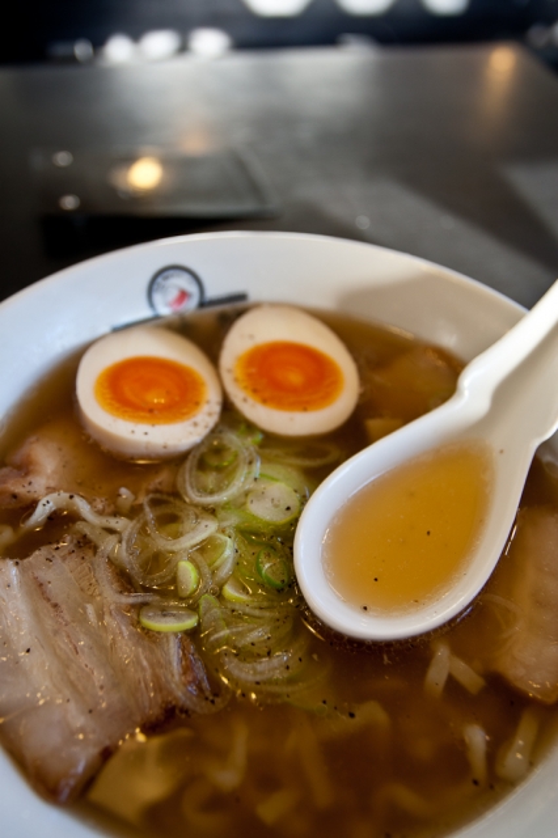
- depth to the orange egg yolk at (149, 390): 11 inches
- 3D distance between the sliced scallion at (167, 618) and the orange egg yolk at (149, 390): 3 inches
